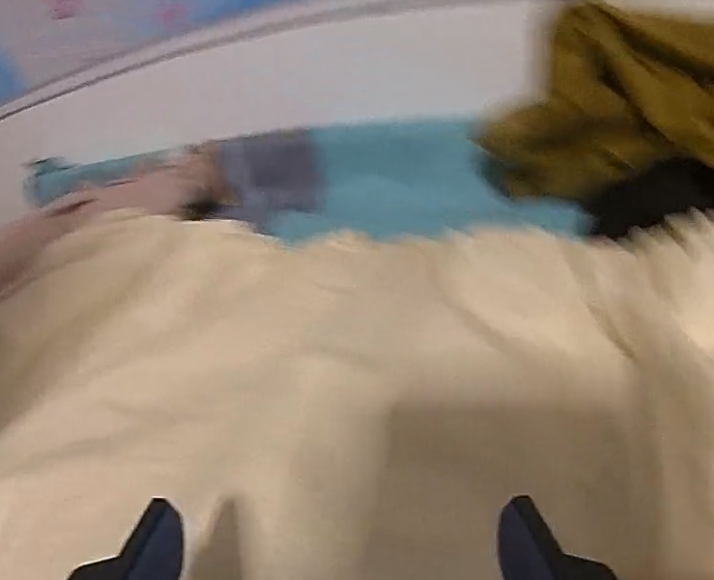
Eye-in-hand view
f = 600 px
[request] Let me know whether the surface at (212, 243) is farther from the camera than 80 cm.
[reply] no
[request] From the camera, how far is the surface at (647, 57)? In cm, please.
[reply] It's about 26.5 cm away.
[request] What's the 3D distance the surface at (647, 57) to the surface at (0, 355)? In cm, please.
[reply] My estimate is 38.0 cm.
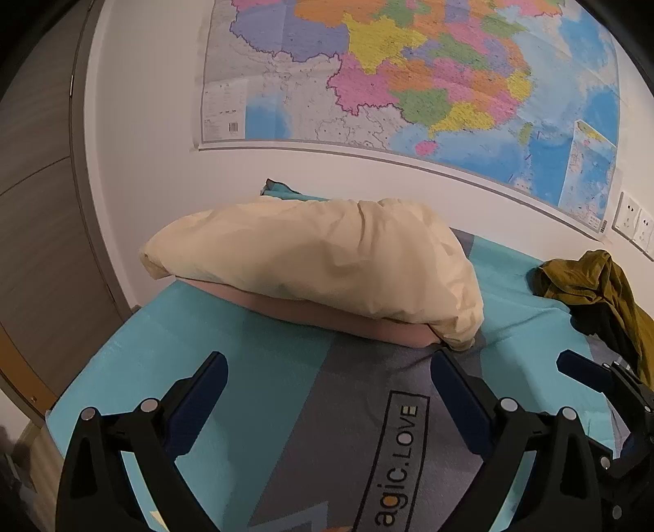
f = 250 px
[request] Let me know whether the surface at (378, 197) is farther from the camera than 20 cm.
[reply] yes
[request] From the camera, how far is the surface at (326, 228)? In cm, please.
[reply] It's about 27.5 cm away.
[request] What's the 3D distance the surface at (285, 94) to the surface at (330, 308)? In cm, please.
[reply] My estimate is 40.6 cm.
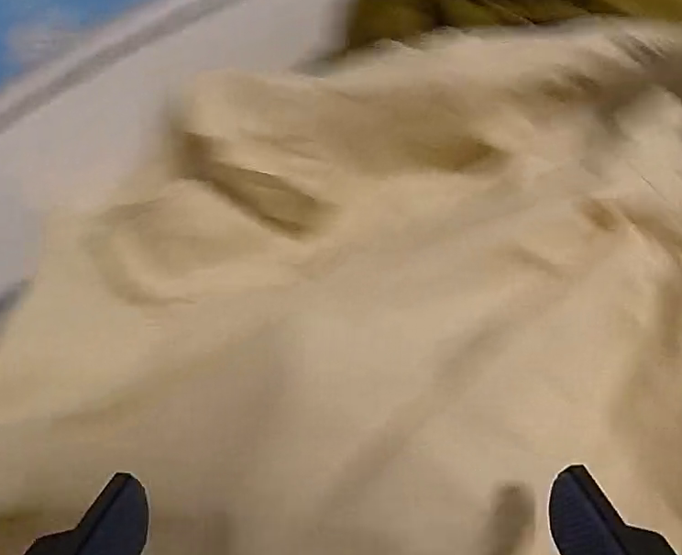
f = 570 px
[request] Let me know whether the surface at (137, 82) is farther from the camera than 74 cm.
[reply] no
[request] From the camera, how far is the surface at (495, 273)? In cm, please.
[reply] It's about 20.0 cm away.
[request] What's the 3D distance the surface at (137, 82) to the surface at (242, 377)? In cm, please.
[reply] My estimate is 23.1 cm.
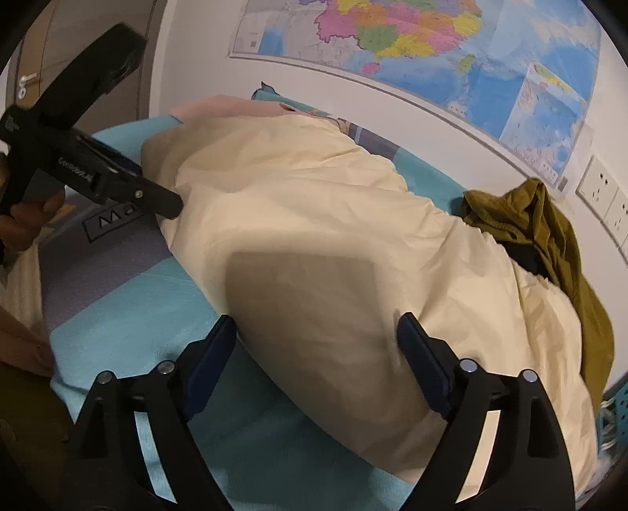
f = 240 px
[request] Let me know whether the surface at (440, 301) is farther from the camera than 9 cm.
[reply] yes
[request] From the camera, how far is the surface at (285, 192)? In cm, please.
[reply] It's about 15.4 cm away.
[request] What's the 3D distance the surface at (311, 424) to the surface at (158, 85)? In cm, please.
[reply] My estimate is 153.7 cm.
